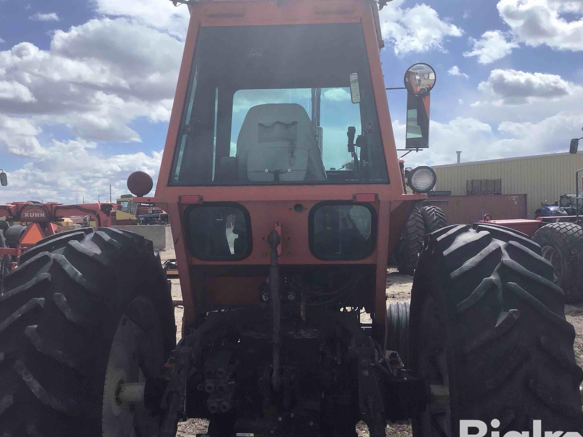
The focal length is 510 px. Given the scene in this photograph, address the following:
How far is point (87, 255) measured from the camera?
2.35 meters

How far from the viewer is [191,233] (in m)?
2.82

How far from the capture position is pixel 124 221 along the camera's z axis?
20.0m

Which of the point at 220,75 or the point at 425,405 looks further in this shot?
the point at 220,75

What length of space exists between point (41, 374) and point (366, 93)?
221 centimetres

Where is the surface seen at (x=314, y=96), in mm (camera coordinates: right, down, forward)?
(144, -777, 3259)

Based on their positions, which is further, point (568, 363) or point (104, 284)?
point (104, 284)

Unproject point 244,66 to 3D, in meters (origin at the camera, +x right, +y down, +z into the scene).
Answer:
(-0.29, -0.93, 3.16)

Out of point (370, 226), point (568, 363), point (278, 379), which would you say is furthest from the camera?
point (370, 226)

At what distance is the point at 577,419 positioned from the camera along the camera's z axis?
6.33 feet

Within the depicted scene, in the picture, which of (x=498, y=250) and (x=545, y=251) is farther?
(x=545, y=251)

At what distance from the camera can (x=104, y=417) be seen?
7.68 ft

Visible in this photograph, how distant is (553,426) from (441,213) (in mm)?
10004

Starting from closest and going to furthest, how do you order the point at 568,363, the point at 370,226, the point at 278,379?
1. the point at 568,363
2. the point at 278,379
3. the point at 370,226

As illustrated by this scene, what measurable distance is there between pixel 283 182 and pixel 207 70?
937 millimetres

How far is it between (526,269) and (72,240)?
2107 mm

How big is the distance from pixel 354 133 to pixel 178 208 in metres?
1.16

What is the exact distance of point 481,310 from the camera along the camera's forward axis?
2.04m

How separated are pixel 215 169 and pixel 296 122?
0.58 m

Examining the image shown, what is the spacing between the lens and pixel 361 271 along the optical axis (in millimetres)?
2992

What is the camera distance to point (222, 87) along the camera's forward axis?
3.29 metres

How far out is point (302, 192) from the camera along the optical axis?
8.37 feet

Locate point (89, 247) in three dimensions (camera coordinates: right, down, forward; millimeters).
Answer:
(-961, 138, 2442)
